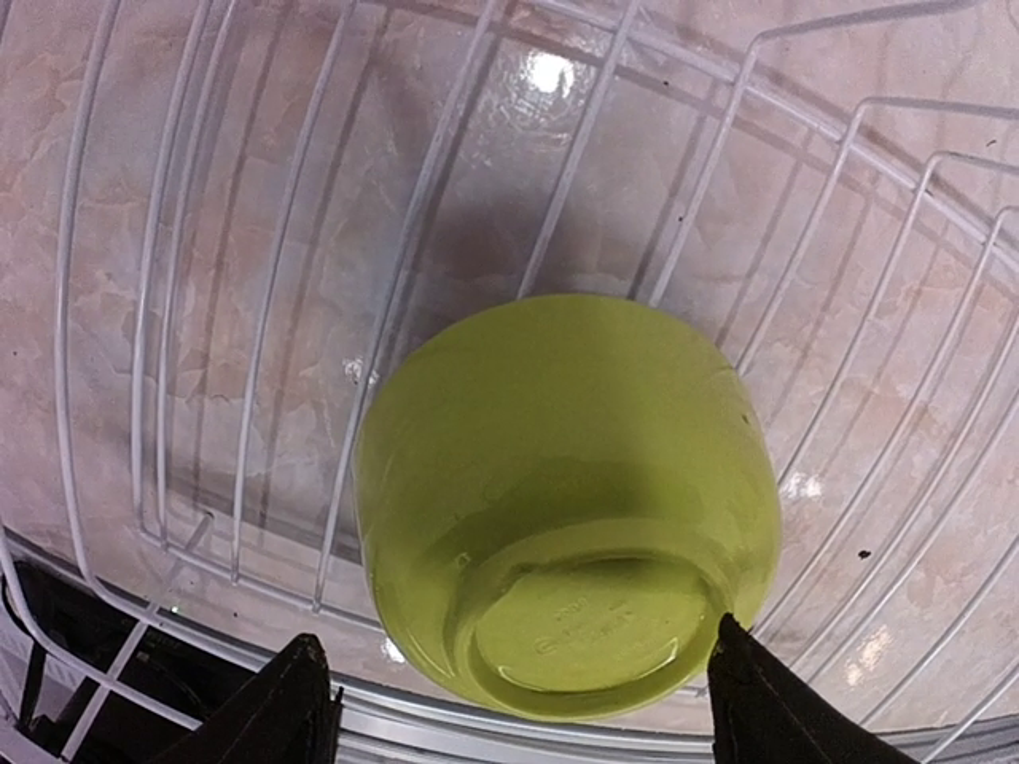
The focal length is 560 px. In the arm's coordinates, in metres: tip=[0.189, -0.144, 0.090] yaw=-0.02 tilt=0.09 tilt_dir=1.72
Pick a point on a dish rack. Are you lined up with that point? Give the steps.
Dish rack: at (379, 712)
Where the gripper would land: (518, 634)
Offset right in the picture: about -0.067 m
Offset up in the picture: about -0.144 m
Picture right, in the arm's axes = (cos(yaw), sin(yaw)) = (cos(-0.02), sin(-0.02)) = (1.000, -0.020)
Picture up, in the arm's axes = (-sin(yaw), cos(yaw)) = (0.020, 1.000)
Move = offset right * picture right + offset up * picture up = -0.067 * (1.000, -0.020) + (-0.144) * (0.020, 1.000) = (-0.070, -0.143) m
Target = tip + move = (0.189, -0.144) + (-0.070, -0.143) = (0.119, -0.287) m
Length of the move = sqrt((-0.070)^2 + (-0.143)^2) = 0.159 m
Lined up (within 0.02 m)? 0.159 >= 0.02, so no
